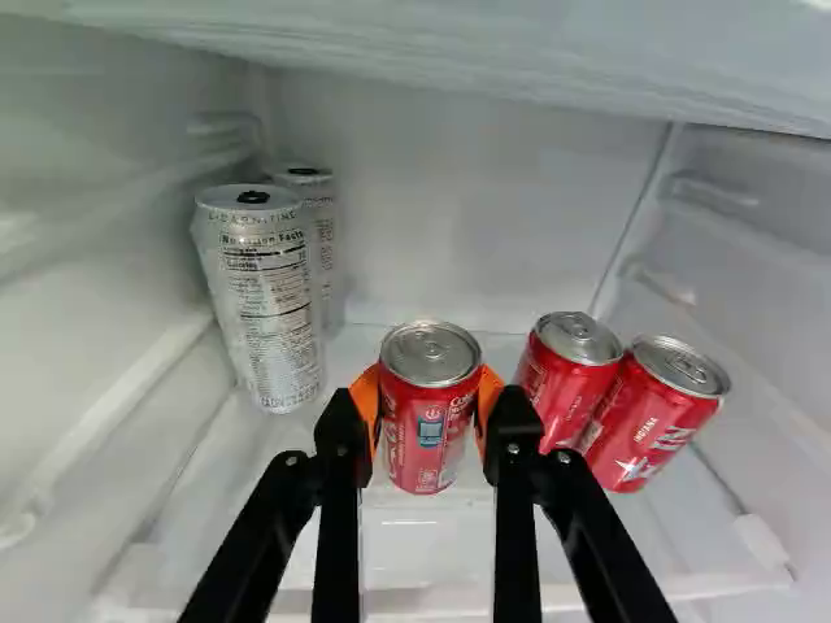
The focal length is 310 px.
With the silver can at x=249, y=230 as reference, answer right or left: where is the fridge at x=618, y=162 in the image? Right
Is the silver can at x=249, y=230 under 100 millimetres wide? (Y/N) Y
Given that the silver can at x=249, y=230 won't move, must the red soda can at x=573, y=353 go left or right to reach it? Left
